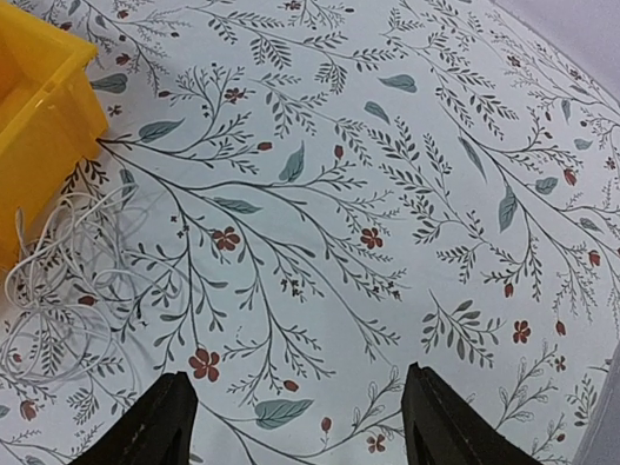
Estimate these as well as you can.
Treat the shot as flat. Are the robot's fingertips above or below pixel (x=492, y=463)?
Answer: above
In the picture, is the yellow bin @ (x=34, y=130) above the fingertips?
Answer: yes
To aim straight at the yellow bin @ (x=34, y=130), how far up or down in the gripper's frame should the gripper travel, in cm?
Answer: up by 3.7
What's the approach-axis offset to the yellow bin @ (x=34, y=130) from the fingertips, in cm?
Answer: 11.2
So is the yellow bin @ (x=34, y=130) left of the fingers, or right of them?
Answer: left
